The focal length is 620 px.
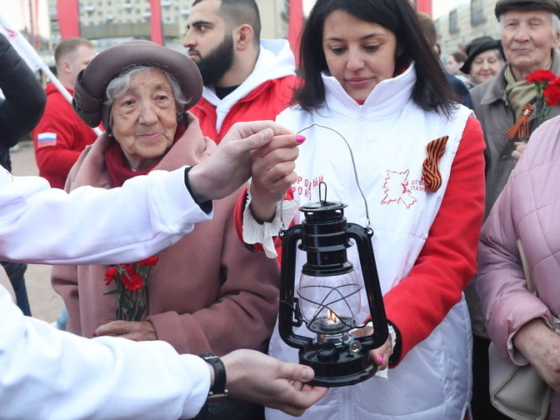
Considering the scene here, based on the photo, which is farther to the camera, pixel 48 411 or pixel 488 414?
pixel 488 414

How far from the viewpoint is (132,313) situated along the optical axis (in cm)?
230

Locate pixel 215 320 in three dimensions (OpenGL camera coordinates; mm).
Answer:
(-233, -393, -2228)

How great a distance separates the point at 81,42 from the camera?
705 centimetres

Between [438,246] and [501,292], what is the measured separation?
0.99 feet

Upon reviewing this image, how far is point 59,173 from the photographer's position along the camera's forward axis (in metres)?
5.03

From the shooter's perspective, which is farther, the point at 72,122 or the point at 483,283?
the point at 72,122

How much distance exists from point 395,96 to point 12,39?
3.17m

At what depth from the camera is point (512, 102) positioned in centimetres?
374

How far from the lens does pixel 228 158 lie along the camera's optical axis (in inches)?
78.7

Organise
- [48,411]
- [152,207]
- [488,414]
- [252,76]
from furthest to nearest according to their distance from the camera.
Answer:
[252,76], [488,414], [152,207], [48,411]

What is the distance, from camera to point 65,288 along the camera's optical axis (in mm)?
2624

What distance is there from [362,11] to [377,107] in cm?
37

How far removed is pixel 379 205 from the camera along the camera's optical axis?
87.4 inches

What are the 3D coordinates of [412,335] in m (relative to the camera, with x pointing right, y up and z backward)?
(0.42, -0.40, -2.01)

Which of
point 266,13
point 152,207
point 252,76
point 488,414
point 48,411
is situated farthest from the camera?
point 266,13

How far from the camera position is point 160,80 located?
2570 mm

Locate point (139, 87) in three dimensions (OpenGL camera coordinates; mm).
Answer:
(-586, 514, -2527)

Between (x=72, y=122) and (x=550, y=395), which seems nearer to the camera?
(x=550, y=395)

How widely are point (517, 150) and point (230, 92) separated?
2.44 metres

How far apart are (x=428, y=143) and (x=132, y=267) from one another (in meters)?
1.16

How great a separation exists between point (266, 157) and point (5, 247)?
3.02 feet

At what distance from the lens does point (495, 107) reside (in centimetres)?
385
